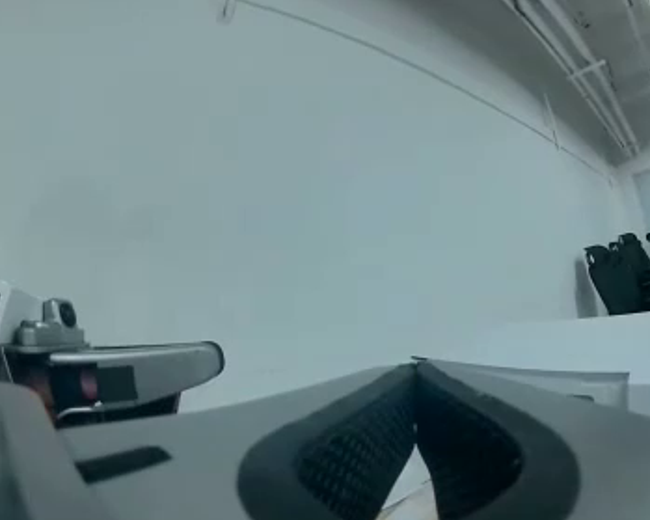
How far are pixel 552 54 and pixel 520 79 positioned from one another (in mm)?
341

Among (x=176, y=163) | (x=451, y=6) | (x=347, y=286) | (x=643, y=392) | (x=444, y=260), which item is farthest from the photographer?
(x=451, y=6)

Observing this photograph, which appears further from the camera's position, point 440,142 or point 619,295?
point 619,295

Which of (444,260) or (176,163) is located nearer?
(176,163)

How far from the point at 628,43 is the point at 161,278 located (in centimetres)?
477.4

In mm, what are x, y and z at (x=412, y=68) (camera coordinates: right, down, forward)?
(349, -878, 1066)

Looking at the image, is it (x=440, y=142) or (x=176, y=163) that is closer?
(x=176, y=163)

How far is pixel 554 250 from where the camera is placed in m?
1.387

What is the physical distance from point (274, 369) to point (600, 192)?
376.7 cm

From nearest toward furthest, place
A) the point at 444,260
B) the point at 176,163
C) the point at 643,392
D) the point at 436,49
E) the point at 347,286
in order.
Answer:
1. the point at 643,392
2. the point at 176,163
3. the point at 347,286
4. the point at 444,260
5. the point at 436,49

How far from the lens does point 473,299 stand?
3.306ft

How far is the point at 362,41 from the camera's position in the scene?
3.152ft

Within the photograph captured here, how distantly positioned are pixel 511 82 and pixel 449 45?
73.8 cm

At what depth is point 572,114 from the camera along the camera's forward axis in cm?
220.2

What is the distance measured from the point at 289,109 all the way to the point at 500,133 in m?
1.251

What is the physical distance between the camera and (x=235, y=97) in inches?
28.98

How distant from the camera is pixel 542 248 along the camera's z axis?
1.319 m

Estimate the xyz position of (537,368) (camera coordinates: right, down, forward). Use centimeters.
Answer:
(24.7, 14.2, 26.9)

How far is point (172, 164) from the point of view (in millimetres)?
659

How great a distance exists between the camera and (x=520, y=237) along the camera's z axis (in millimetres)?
1225

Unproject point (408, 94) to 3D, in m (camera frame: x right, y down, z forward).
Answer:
(0.318, -0.702, 1.028)

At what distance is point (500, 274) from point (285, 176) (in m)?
0.999

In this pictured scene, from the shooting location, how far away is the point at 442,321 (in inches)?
36.43
